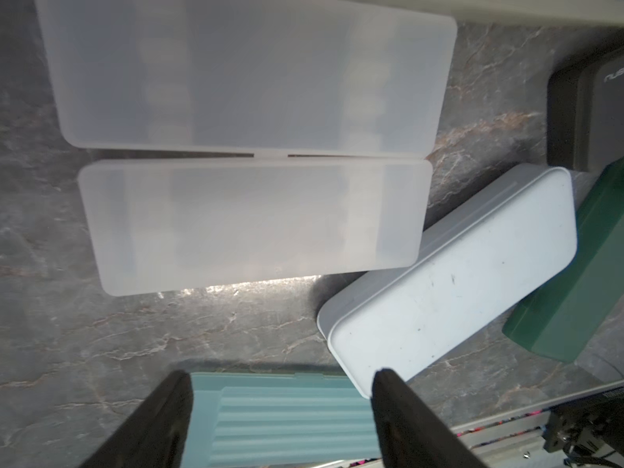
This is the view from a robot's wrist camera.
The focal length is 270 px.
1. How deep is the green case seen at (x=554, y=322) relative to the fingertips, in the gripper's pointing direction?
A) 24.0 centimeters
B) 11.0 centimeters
B
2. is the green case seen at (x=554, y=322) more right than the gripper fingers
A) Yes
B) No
A
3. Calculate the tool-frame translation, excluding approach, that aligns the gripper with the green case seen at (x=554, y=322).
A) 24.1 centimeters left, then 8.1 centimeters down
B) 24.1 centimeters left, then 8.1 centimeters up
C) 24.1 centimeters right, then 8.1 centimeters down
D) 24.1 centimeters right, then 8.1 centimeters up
C
